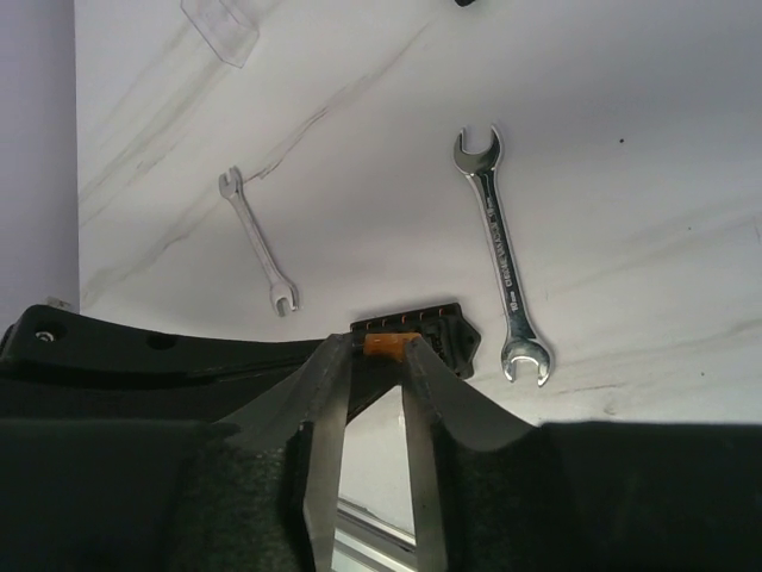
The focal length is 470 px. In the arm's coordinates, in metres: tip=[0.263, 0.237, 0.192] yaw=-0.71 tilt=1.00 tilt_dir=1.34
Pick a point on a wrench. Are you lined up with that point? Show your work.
Wrench: pixel (522, 346)
Going straight down, the gripper lands at: (377, 343)
Offset right in the picture ≈ -0.010 m, after correcting for the viewing angle (in raw pixels, the point is right of the landing spot)
Offset up in the picture ≈ -0.024 m
Picture right, in the arm's axes = (cos(yaw), sin(yaw)) = (cos(-0.71), sin(-0.71)) = (0.758, -0.652)
Picture up, in the arm's axes = (-sin(yaw), cos(yaw)) = (0.652, 0.758)
Move = offset right × picture right + offset up × picture up = -0.010 × (0.758, -0.652) + (-0.024) × (0.652, 0.758) = (-0.023, -0.012) m
Target = tip + move = (0.263, 0.237) + (-0.023, -0.012) = (0.240, 0.225) m
Distance to move = √((-0.023)² + (-0.012)²) = 0.026 m
Lined up (within 0.02 m)? 0.026 ≥ 0.02, so no
